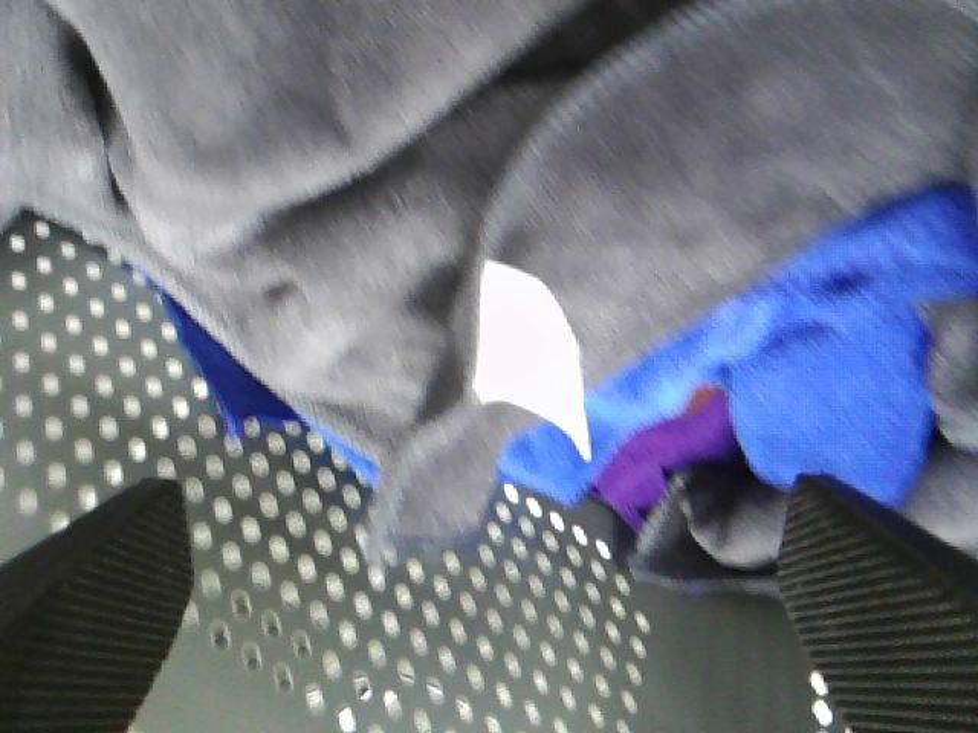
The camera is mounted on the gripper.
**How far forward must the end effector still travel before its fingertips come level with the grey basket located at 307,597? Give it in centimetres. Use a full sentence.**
In the gripper's forward direction, the gap from the tips to the grey basket located at 307,597 measures 9.6 centimetres.

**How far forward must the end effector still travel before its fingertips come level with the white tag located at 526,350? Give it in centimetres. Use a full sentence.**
In the gripper's forward direction, the gap from the tips to the white tag located at 526,350 measures 5.7 centimetres.

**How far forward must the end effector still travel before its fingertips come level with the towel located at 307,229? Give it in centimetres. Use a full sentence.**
In the gripper's forward direction, the gap from the tips to the towel located at 307,229 measures 7.7 centimetres.

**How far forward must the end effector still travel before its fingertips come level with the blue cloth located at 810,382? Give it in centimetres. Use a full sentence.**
In the gripper's forward direction, the gap from the tips to the blue cloth located at 810,382 measures 7.9 centimetres.

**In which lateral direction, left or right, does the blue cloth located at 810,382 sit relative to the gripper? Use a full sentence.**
For alignment with the blue cloth located at 810,382, the direction of travel is right.

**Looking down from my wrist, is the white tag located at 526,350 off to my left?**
No

